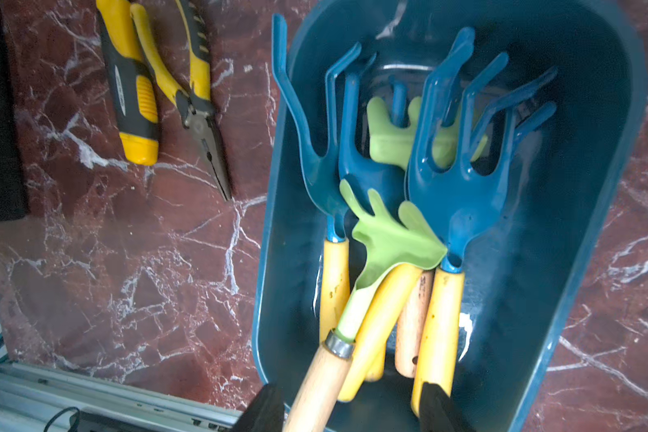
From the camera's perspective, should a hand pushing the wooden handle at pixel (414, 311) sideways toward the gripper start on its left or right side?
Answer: right
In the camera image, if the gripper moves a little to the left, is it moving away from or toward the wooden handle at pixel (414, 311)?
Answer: away from
